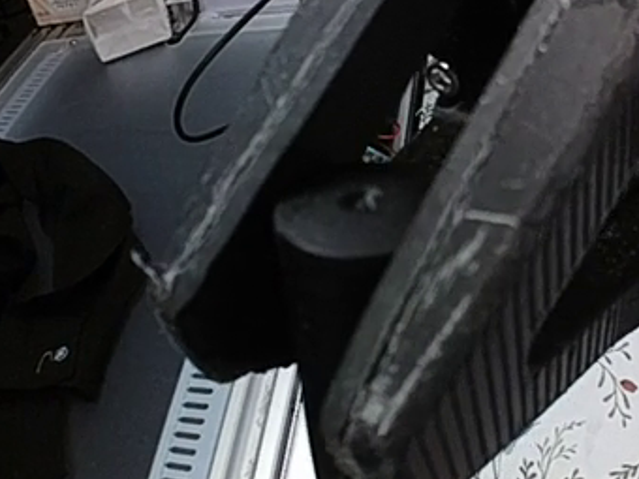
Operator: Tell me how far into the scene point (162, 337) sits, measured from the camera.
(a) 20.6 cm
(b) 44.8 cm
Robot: b
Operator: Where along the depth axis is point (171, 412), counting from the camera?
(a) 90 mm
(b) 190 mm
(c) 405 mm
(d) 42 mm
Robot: c
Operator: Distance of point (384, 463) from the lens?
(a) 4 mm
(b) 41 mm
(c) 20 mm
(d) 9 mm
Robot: b
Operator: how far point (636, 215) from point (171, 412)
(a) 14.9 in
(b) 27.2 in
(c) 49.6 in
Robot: a
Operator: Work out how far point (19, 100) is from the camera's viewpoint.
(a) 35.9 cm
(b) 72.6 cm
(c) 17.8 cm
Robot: b
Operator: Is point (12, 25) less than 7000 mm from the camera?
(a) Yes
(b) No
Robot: a
